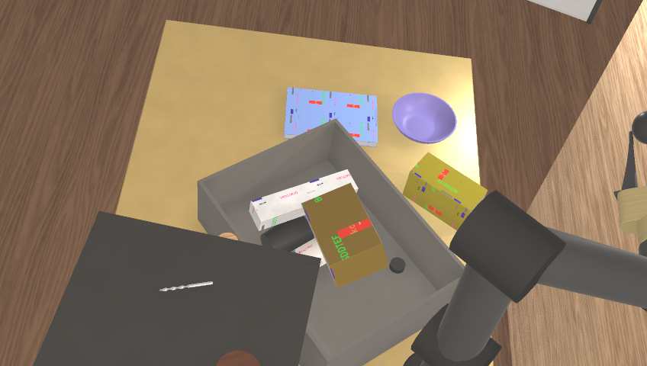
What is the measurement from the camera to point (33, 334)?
2208 mm

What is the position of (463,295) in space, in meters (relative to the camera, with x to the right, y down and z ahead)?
(0.181, 0.146, 1.058)

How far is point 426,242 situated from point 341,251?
0.641 feet

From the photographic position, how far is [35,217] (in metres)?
2.428

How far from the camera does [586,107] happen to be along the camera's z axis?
1.981m

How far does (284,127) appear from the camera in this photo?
1664 millimetres

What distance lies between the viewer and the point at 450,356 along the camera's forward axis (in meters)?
1.194

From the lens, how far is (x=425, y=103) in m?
1.744

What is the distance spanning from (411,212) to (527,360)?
94.3 centimetres

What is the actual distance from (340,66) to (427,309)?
2.154 ft

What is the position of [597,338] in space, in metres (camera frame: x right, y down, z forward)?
(0.590, 0.335, 1.760)

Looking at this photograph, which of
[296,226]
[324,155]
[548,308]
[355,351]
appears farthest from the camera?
[548,308]

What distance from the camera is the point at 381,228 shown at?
155.6 cm

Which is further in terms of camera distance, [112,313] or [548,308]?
[548,308]

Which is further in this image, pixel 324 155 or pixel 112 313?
pixel 324 155

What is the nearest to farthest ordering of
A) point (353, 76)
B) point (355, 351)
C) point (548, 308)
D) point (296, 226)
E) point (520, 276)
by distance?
point (520, 276), point (355, 351), point (296, 226), point (353, 76), point (548, 308)

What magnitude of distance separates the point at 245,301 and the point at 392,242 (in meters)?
0.585

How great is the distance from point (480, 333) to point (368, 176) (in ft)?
1.601

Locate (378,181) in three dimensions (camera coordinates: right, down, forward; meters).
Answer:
(0.100, -0.004, 1.503)

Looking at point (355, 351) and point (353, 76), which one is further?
point (353, 76)

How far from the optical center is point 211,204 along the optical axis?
141.5cm

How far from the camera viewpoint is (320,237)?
1356mm

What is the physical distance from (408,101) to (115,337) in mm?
957
